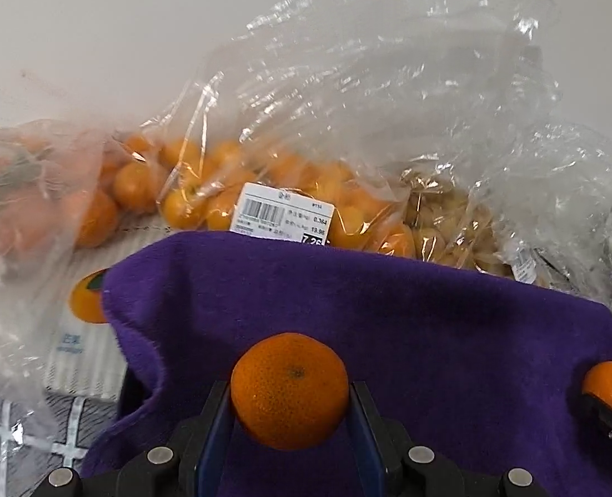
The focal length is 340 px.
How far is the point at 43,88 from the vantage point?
212 mm

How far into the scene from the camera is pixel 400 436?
7.8 centimetres

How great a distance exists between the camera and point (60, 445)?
0.351ft

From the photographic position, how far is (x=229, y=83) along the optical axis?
0.638ft

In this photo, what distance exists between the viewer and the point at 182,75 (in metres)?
0.226

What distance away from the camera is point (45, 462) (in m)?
0.099

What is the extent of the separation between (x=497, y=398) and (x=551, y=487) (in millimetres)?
74

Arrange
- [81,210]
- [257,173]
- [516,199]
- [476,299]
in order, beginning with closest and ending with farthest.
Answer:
[81,210] < [476,299] < [257,173] < [516,199]

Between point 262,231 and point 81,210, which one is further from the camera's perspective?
point 262,231

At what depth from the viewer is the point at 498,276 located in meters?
0.188

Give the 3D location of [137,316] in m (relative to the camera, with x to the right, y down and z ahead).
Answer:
(-0.070, 0.026, 0.127)

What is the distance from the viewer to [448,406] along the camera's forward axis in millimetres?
158

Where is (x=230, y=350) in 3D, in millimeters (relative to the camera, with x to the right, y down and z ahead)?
(-36, 49, 157)

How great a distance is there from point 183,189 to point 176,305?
8.5cm

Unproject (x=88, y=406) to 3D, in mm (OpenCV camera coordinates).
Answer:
(-104, 71, 125)

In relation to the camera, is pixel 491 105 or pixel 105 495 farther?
pixel 491 105

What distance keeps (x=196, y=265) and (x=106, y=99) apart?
192 millimetres

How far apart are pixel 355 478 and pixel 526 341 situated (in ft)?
0.500

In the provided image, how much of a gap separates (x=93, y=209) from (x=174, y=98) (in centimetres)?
11.1

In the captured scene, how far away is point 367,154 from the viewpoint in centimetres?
23.3

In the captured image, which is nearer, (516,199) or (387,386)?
(387,386)

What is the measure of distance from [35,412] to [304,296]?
0.152 m

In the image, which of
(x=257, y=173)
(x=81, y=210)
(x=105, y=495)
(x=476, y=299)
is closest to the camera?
(x=105, y=495)
